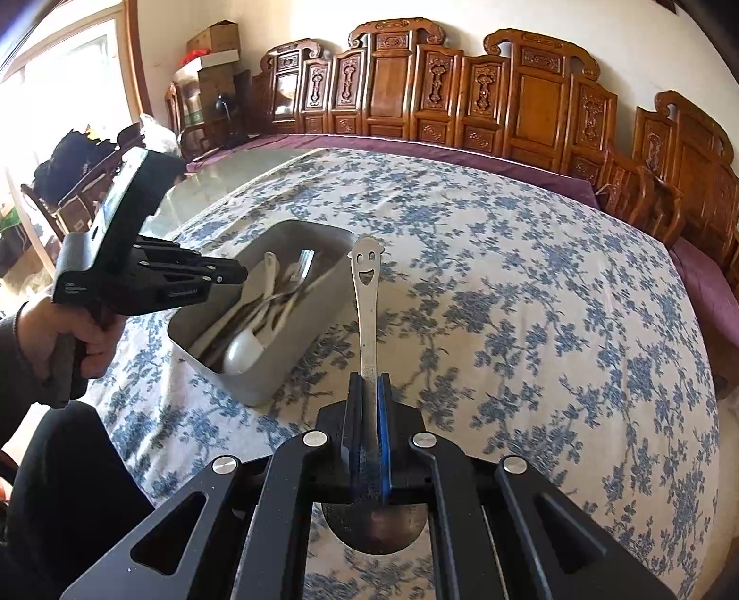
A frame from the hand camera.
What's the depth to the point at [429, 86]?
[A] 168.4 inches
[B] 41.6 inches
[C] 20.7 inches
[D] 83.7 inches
[B] 41.6 inches
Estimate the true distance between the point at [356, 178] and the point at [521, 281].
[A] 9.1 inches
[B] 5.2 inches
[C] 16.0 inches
[C] 16.0 inches
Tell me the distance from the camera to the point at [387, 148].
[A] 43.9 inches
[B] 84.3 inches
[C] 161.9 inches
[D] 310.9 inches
[A] 43.9 inches
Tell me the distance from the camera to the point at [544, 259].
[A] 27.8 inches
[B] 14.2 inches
[B] 14.2 inches
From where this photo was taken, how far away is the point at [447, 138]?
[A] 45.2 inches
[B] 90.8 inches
[A] 45.2 inches
